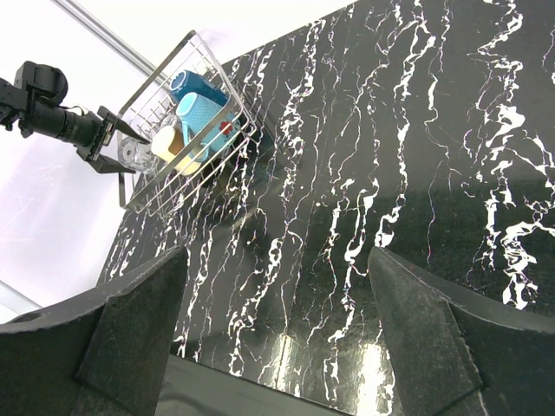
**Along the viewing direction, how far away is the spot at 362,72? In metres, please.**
0.568 metres, roughly.

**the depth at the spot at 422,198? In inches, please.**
16.2 inches from the camera.

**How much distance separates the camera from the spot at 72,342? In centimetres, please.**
That's 6.8 centimetres.

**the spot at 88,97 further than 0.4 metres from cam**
Yes.

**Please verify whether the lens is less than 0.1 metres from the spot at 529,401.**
Yes.

